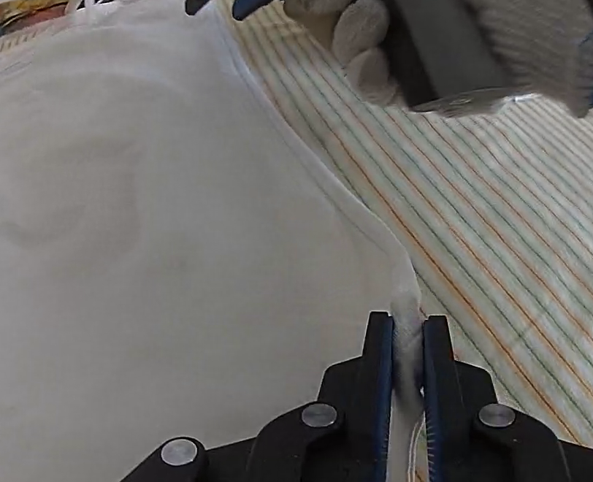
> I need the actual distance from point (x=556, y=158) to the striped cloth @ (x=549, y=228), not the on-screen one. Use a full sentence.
As the crow flies, point (x=556, y=158) to the striped cloth @ (x=549, y=228) is 2.5 inches.
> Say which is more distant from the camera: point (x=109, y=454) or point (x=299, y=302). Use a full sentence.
In terms of distance to the camera, between point (x=109, y=454) and point (x=299, y=302) the larger belongs to point (x=299, y=302).
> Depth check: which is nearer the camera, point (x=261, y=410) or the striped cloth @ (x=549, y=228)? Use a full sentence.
Checking point (x=261, y=410) against the striped cloth @ (x=549, y=228), the one with less depth is point (x=261, y=410).
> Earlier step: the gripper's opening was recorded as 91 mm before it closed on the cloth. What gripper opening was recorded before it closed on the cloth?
91 mm
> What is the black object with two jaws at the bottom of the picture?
A robot gripper
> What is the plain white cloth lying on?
The plain white cloth is lying on a striped cloth.
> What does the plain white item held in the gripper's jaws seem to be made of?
Fabric
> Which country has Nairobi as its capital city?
Kenya
